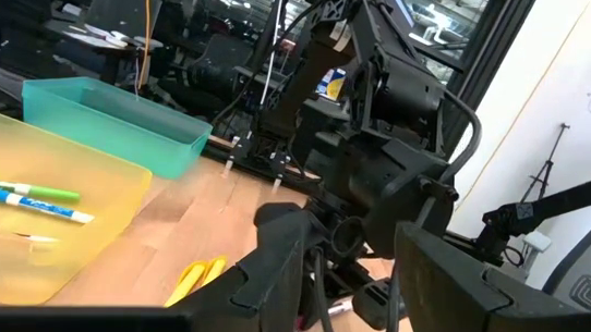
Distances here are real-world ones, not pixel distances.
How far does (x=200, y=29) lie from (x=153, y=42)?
0.424 meters

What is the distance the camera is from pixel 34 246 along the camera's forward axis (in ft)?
0.845

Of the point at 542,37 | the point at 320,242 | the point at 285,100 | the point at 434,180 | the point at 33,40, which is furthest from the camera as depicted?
the point at 542,37

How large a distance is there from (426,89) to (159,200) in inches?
15.22

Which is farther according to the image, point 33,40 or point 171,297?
point 33,40

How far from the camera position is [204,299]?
2.41 inches

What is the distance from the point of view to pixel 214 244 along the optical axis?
0.459 meters

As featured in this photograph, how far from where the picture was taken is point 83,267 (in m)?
0.333

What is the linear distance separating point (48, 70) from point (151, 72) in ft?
3.451

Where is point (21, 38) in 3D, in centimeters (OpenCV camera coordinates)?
(-145.7, -67.8, 198.8)

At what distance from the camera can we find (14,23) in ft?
5.973

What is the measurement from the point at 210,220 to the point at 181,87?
2776 mm

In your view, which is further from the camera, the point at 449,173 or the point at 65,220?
the point at 65,220

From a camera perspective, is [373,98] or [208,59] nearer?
[373,98]

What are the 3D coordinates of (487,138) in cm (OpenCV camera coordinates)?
(166.7, -23.7, 295.3)

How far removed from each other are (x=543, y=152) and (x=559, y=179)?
1.043 ft

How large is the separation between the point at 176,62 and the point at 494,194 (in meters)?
3.038

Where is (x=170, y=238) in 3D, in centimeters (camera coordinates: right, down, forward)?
(-15.1, 8.9, 43.4)

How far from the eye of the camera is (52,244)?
0.874ft

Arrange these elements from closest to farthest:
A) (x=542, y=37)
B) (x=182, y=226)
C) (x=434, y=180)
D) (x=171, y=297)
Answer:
(x=434, y=180), (x=171, y=297), (x=182, y=226), (x=542, y=37)

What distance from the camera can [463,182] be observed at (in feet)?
9.975

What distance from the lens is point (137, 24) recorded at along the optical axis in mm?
2772

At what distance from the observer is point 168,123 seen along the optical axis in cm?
72.7
